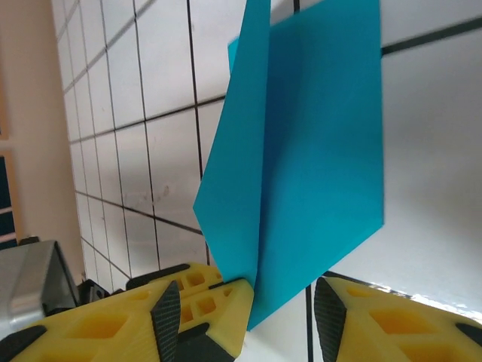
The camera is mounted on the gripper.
Only counting the approach direction, the paper seen at (290, 196) is forward of the fingertip plane by eight centimetres.
